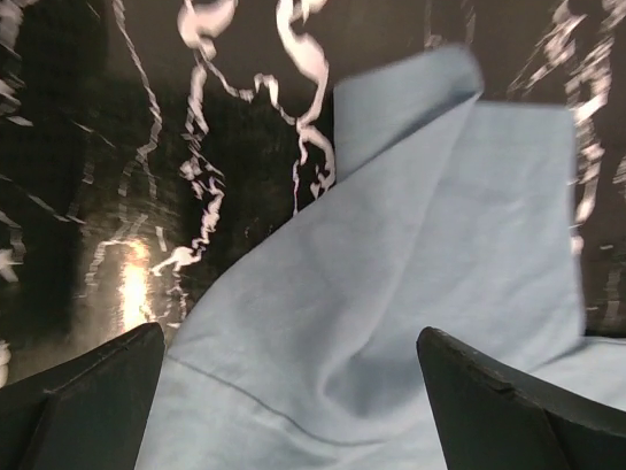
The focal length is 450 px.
Q: To grab the grey-blue t-shirt at pixel (387, 343), do I steer left or right?
A: left
B: right
A: B: right
Q: How far should the end effector advance along its axis to be level with the grey-blue t-shirt at pixel (387, 343)?
A: 3.9 centimeters
B: 7.9 centimeters
A: A: 3.9 centimeters
